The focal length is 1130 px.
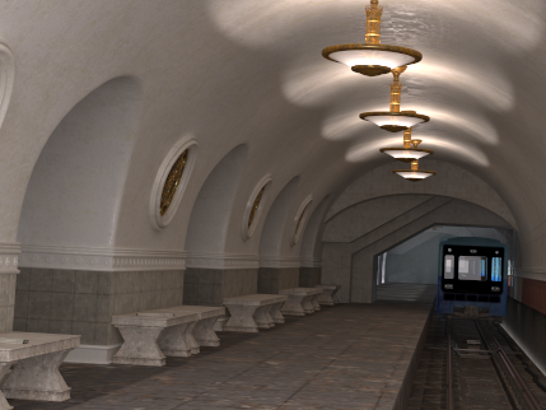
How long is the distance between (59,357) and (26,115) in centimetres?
193

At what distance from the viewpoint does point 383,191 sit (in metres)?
30.3

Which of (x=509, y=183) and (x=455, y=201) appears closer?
(x=509, y=183)

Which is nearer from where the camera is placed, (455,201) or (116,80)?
(116,80)

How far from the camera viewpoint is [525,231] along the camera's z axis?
27.6 m

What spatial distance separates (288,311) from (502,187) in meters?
6.78

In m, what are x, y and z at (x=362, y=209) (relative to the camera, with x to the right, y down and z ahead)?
(2.48, 0.12, 31.25)

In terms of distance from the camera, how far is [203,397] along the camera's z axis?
9652mm

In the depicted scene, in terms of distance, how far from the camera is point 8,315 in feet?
30.8

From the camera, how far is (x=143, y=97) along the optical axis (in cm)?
1139

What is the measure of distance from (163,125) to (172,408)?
4.36 m

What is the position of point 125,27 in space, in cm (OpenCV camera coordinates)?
(-126, -152, 968)

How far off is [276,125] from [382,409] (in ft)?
28.0

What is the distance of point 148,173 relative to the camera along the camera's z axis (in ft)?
42.2

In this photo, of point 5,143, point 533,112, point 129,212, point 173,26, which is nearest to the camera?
point 5,143

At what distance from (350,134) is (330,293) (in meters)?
8.67

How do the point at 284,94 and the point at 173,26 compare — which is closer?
the point at 173,26

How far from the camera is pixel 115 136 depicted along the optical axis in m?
11.9

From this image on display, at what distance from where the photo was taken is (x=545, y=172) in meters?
18.3

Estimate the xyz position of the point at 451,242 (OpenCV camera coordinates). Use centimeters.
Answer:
(558, 117, 3513)

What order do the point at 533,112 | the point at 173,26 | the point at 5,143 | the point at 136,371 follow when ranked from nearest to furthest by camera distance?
1. the point at 5,143
2. the point at 173,26
3. the point at 136,371
4. the point at 533,112

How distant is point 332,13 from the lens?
40.9 feet

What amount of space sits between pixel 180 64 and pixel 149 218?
8.26 ft
